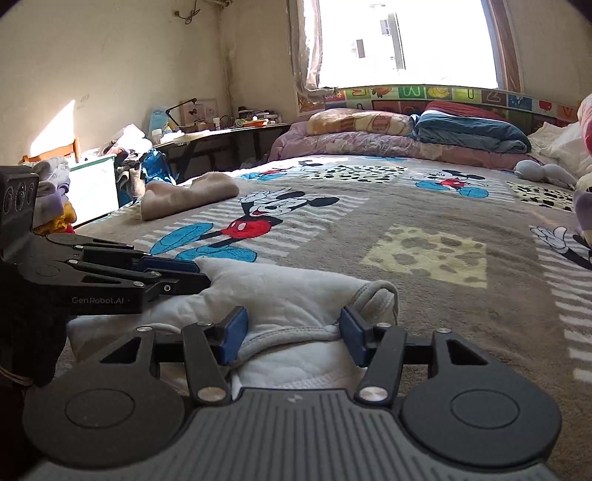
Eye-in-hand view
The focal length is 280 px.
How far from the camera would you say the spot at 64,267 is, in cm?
13.0 centimetres
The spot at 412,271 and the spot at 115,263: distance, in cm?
28.4 centimetres
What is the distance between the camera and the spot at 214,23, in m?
1.825 metres
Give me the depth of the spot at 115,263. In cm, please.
20.0 centimetres
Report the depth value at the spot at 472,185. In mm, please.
585 millimetres
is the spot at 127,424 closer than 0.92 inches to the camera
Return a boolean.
False
